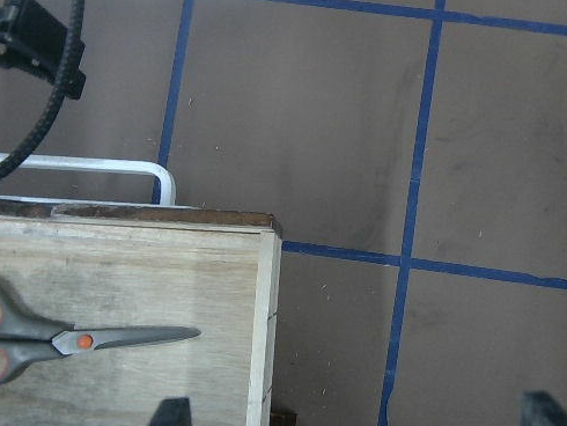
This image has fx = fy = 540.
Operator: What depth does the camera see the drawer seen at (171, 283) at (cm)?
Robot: 40.2 cm
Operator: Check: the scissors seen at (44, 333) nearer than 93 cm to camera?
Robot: yes
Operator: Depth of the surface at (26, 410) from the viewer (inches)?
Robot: 15.7 in
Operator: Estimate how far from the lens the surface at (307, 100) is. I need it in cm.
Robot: 51.8 cm
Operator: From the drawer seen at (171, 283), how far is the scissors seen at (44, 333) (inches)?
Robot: 3.8 in
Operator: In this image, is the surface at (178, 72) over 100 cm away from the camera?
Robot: no
